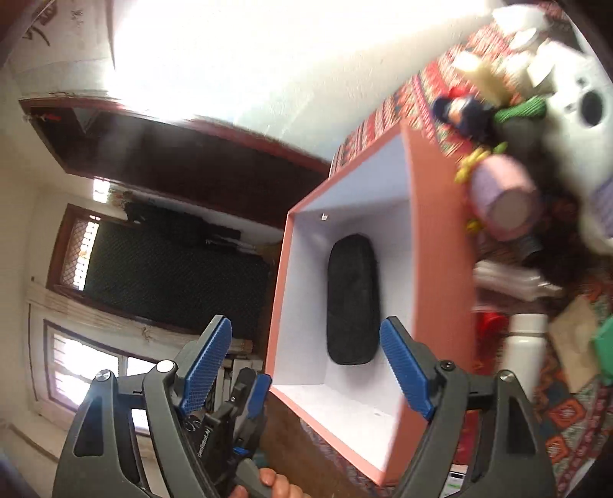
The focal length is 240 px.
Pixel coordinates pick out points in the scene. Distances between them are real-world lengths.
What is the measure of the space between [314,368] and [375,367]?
134 millimetres

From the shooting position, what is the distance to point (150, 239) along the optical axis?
1844 millimetres

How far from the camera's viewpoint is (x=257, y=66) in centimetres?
45.2

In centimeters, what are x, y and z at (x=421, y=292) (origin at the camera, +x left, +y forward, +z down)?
(-7.9, 14.2, 2.6)

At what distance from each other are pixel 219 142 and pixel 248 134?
0.429 feet

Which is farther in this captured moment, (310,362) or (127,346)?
(127,346)

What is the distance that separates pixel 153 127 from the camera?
0.673 m

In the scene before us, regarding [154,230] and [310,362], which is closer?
[310,362]

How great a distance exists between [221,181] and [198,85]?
21.44 inches

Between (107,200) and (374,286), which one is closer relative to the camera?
(374,286)

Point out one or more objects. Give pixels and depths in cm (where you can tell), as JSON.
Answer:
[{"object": "small doll", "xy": [459, 111], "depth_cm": 19.7}, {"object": "pink cup", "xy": [505, 203]}, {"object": "white bottle", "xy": [525, 344]}, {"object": "white plush toy", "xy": [578, 115]}]

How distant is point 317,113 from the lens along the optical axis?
600mm

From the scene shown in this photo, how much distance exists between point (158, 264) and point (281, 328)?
6.380 feet

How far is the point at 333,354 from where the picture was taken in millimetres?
362

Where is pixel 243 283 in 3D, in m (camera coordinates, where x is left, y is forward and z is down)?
(0.565, 2.164, 0.281)

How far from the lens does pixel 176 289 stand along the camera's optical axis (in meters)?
1.890

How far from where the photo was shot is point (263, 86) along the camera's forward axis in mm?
522

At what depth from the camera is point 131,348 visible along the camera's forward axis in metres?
1.638
